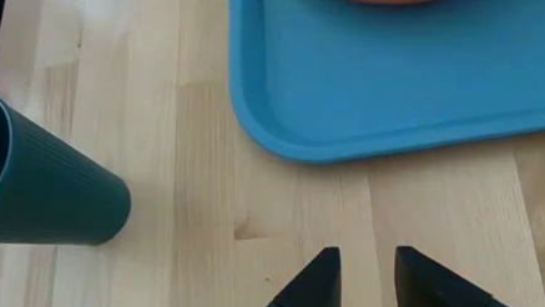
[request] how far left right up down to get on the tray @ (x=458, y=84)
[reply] right 7.2 cm; up 3.1 cm
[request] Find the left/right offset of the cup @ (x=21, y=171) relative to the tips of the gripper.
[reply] left 16.7 cm
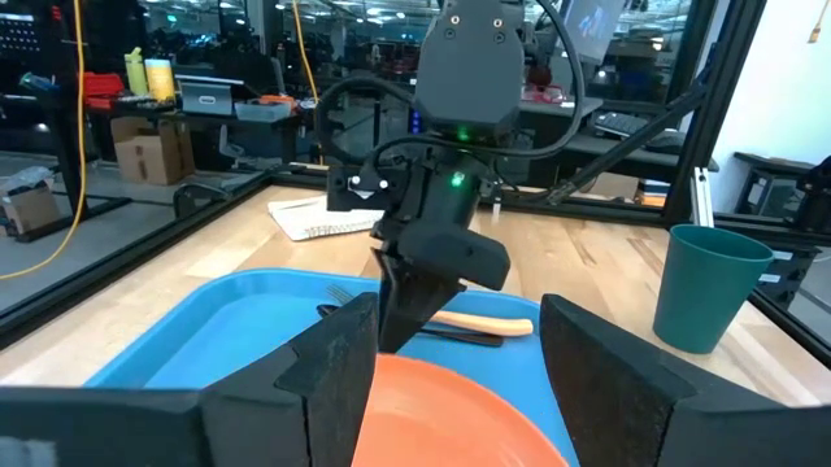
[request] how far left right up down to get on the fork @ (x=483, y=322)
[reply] right 5.1 cm; down 16.0 cm
